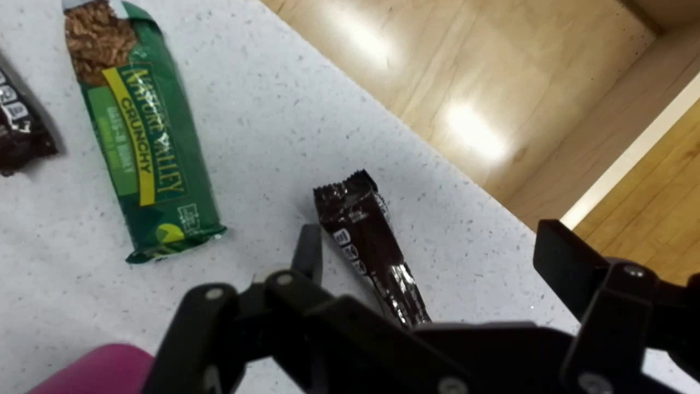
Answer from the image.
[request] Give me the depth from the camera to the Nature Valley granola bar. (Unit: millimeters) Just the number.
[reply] 189
